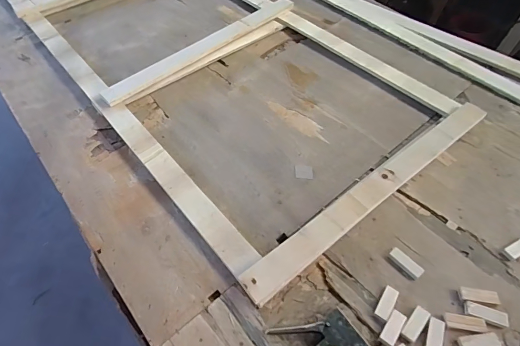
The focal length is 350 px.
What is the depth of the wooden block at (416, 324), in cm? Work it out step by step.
Edge pixels: (425, 309), (406, 339)
True size ≈ 6.3 cm
Size in the image = sqrt((425 - 406)^2 + (339 - 309)^2) = 36 px
Distance = focal length * true size / size in the image = 350 * 6.3 / 36 = 61.2 cm
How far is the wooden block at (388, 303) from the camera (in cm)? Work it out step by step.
Edge pixels: (394, 288), (379, 319)
True size ≈ 6.3 cm
Size in the image = sqrt((394 - 379)^2 + (319 - 288)^2) = 34 px
Distance = focal length * true size / size in the image = 350 * 6.3 / 34 = 64.9 cm
